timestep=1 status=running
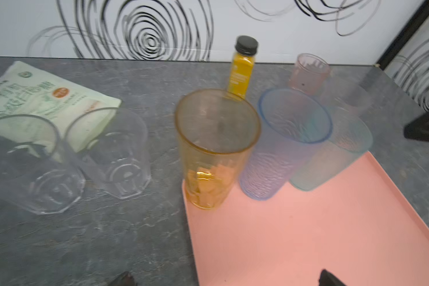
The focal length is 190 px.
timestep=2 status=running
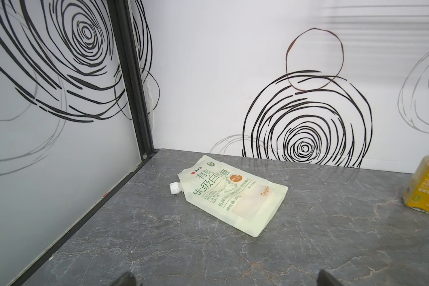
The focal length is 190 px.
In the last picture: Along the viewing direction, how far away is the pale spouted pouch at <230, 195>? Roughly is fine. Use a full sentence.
From the lens, the pale spouted pouch at <230, 195> is about 34 cm away.

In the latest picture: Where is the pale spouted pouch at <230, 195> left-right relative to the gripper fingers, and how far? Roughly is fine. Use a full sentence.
The lateral move that lines the hand up with the pale spouted pouch at <230, 195> is 1 cm right.

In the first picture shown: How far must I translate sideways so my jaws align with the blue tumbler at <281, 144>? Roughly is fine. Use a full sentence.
To line the gripper up with the blue tumbler at <281, 144>, it needs to move 6 cm right.

